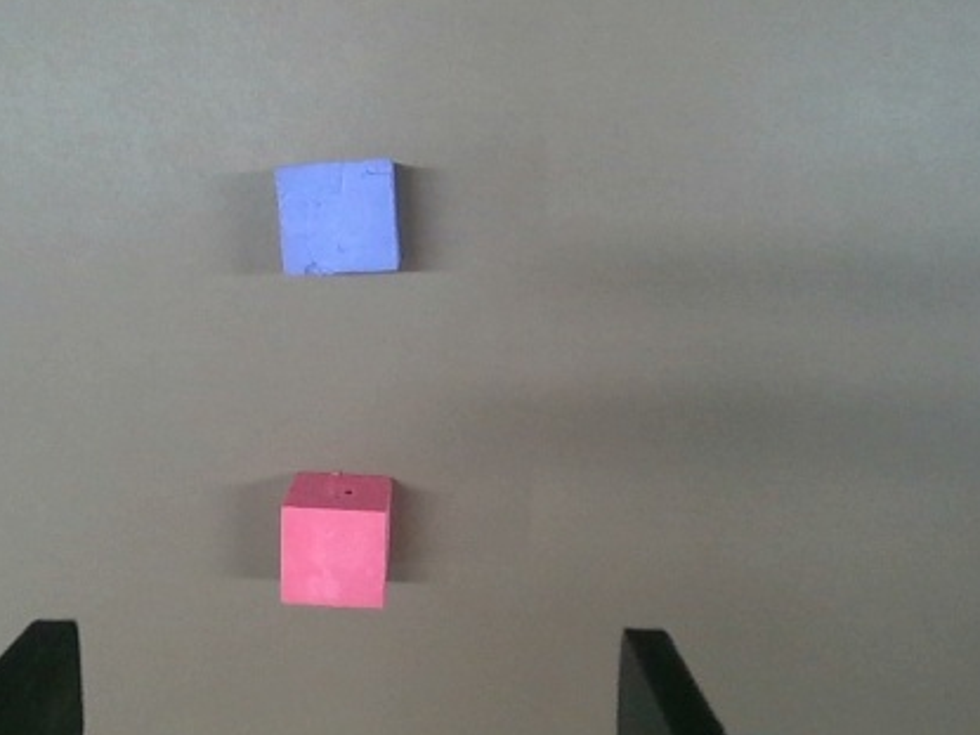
If y increases upward from the bottom of the image, is the y of the purple-blue cube at <341, 228> minus the y of the red-pink cube at <336, 514> negative or positive? Return JSON.
Answer:
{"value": "positive"}
Where would the red-pink cube at <336, 514> land, bottom or top, once the image is given a quarter-turn counterclockwise? Return JSON.
Answer:
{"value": "bottom"}
